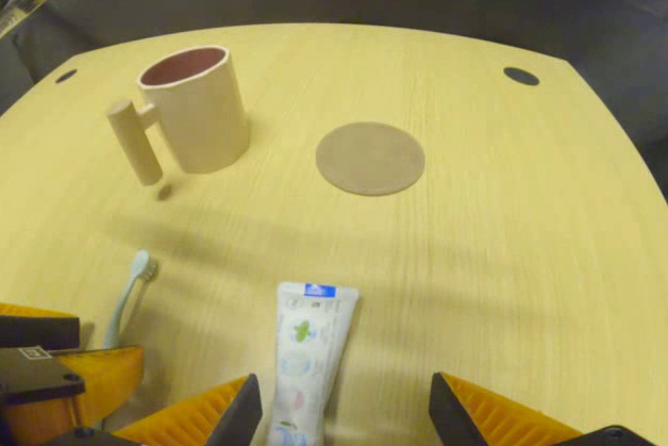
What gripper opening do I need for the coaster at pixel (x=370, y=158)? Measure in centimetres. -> 9.5 cm
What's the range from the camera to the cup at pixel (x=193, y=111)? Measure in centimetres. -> 22.5 cm
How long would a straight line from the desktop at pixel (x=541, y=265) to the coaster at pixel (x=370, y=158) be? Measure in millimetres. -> 174 mm
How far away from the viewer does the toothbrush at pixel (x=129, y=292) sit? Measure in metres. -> 0.204 m
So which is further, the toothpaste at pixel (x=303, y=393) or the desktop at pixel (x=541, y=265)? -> the desktop
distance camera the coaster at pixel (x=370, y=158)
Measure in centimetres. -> 29.2 cm
